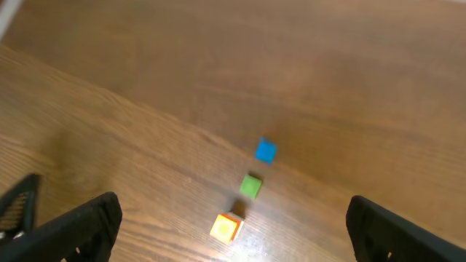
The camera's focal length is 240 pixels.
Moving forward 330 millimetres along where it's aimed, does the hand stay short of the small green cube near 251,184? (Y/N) N
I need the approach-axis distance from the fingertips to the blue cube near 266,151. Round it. About 23 centimetres along the axis.
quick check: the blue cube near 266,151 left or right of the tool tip Hmm, right.
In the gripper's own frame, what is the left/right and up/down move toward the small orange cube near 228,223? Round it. You'd move 1 centimetre to the left and 16 centimetres down.
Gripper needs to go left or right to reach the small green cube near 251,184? Right, judging by the image.
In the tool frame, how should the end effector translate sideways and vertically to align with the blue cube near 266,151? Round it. In the tool frame, pointing the fingers straight at the blue cube near 266,151 calls for a shift of 5 centimetres right and 12 centimetres down.
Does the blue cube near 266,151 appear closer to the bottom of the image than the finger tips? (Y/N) N.
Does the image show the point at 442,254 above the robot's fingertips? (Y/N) N.
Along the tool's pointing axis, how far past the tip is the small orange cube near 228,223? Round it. 13 centimetres ahead.
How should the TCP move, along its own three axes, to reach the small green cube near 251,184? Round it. The TCP reaches the small green cube near 251,184 after a tool-frame translation of 2 centimetres right, 16 centimetres down and 20 centimetres forward.
